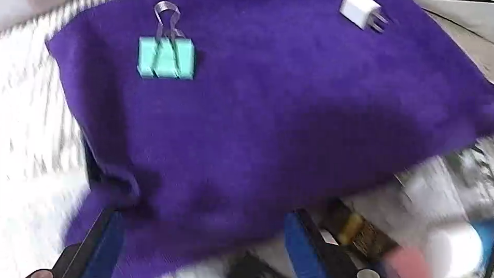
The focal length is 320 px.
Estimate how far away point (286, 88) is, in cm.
23.5
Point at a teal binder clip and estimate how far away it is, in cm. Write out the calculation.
Location: (167, 61)
Edge pixels: (139, 38), (192, 41)
Size in the image = sqrt((192 - 139)^2 + (41 - 38)^2) = 53 px
Actual size: about 4.1 cm
Depth = focal length * actual size / size in the image = 320 * 4.1 / 53 = 24.8 cm
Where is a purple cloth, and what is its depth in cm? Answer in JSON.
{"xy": [262, 105], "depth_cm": 22.6}
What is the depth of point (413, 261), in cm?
13.9
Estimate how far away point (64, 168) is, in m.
0.21
